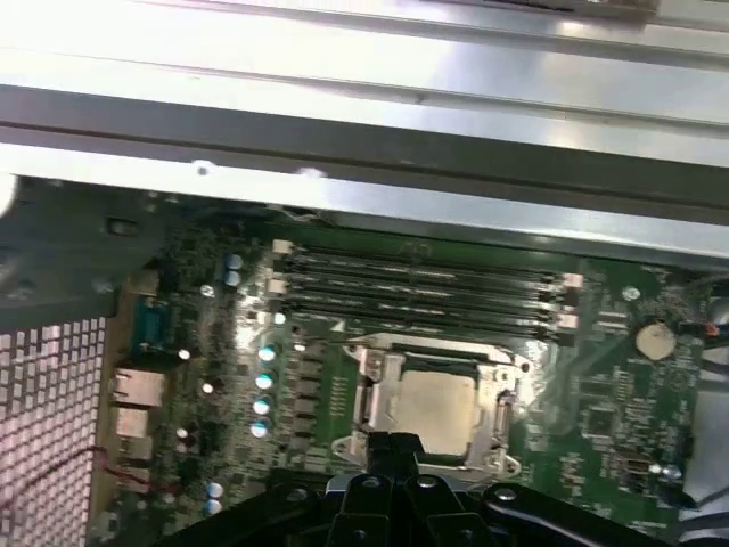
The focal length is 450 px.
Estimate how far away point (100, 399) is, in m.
0.216
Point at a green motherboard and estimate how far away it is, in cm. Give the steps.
Location: (300, 336)
Endpoints: (166, 376), (697, 379)
Apparent size = √((697 − 166)² + (379 − 376)²) = 531 px
True size ≈ 28.8 cm
Depth = focal length × true size ÷ apparent size = 450 × 28.8 ÷ 531 = 24.4 cm
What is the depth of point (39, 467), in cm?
17.8
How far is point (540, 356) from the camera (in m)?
0.248
